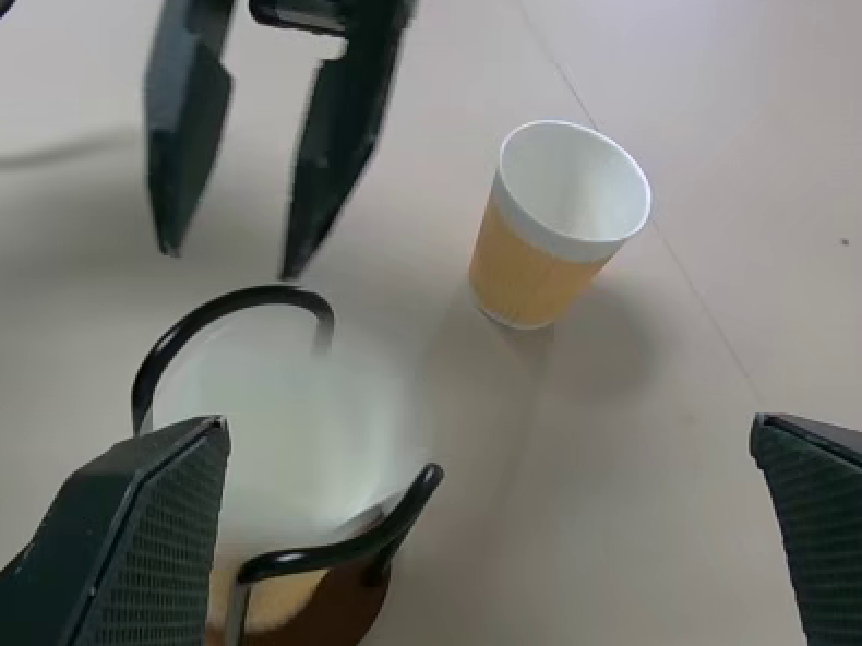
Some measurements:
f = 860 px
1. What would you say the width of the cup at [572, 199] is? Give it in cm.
6.1 cm.
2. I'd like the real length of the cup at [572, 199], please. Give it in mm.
100 mm.
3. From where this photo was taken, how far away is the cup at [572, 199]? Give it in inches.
16.1 in.
